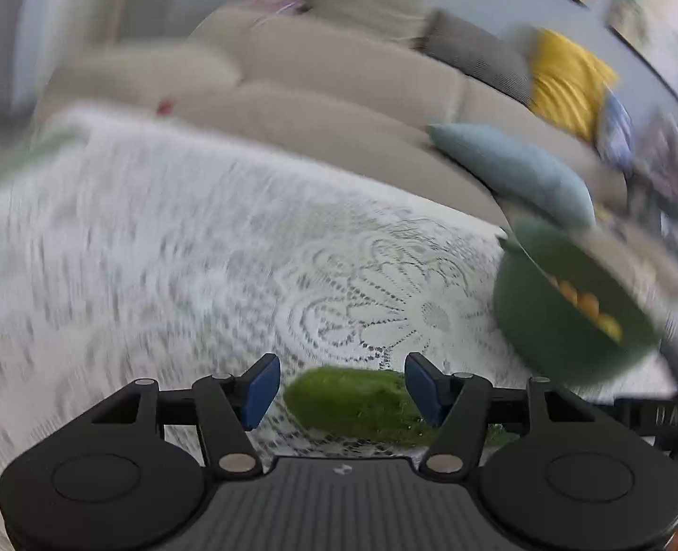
What is the direct line distance between the spot at pixel <535, 108> and the spot at pixel <439, 335> in inches?
51.3
Estimate the distance between the camera and the spot at pixel <439, 335>. I need it in inches.
10.7
Measure the spot at pixel <390, 137> to the spot at pixel <530, 192>, straight line. I need it in inches.
13.4
Quick one: depth of the spot at pixel <390, 137> in inches?
29.1
Of the spot at pixel <550, 234> and the spot at pixel <530, 192>, which sits deeper in the scene?
spot at pixel <530, 192>
Check: the spot at pixel <379, 63> nearer than 30 inches to camera? Reply YES or NO.
NO.
